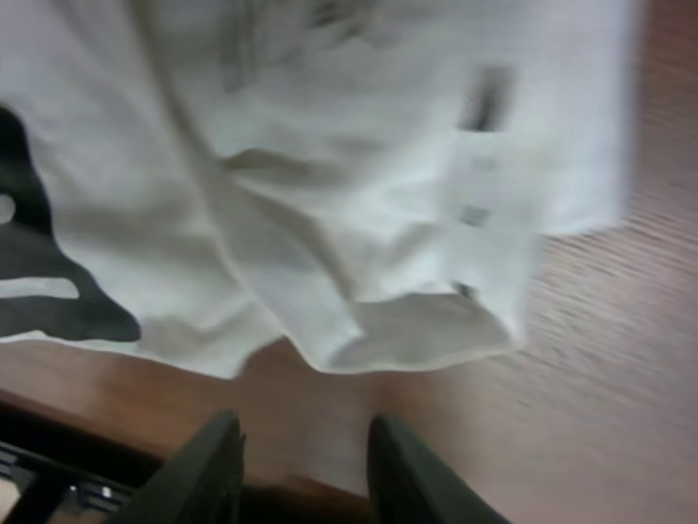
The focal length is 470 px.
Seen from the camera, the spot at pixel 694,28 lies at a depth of 0.124m.
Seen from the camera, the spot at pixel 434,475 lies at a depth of 0.067m.
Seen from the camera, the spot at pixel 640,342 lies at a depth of 0.184m.
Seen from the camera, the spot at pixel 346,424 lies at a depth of 0.239m.
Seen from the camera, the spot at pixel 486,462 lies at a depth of 0.240m.
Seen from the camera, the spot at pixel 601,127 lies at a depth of 0.139m.
